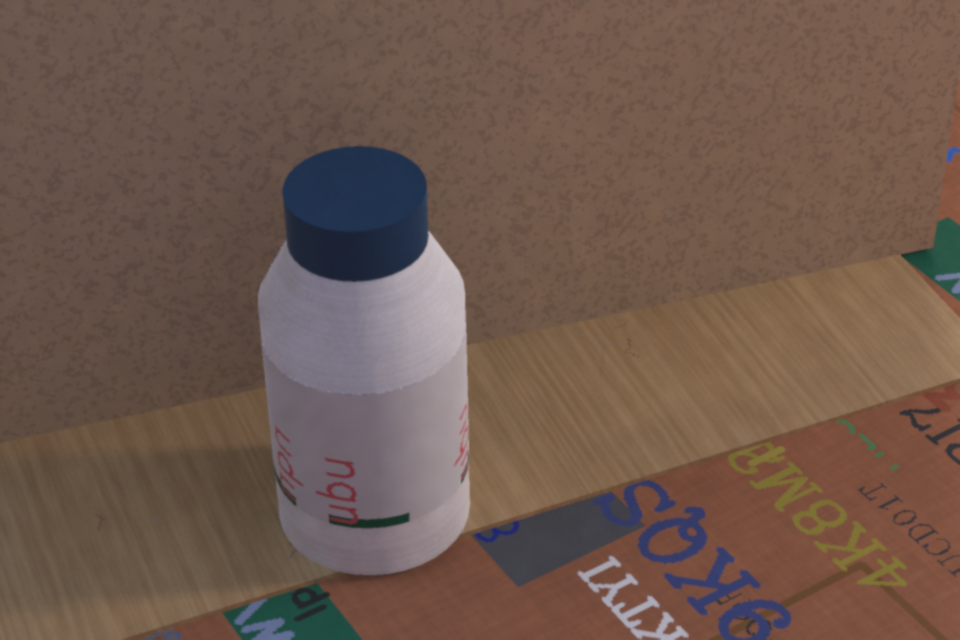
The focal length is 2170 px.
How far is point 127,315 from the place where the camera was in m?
0.52

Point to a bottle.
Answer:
[365,367]

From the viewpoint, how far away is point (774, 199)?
55.5 cm

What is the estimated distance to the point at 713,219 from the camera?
21.76 inches

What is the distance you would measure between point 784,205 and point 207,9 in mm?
166

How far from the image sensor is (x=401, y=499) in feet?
1.57

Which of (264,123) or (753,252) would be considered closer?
(264,123)

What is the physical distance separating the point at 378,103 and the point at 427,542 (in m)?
0.10

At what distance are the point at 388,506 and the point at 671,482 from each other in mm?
76

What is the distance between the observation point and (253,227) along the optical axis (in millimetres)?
511

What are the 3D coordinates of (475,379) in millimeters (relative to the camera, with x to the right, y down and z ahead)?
(-1, 15, 544)

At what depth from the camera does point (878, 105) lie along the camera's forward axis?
1.791 feet

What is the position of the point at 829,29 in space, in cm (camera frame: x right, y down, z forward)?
(8.5, -7.0, 52.6)

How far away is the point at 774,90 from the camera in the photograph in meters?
0.53

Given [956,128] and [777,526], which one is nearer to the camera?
[777,526]

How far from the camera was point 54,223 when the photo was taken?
494 mm

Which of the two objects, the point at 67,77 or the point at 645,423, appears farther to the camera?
the point at 645,423

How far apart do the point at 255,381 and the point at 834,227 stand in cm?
15.6
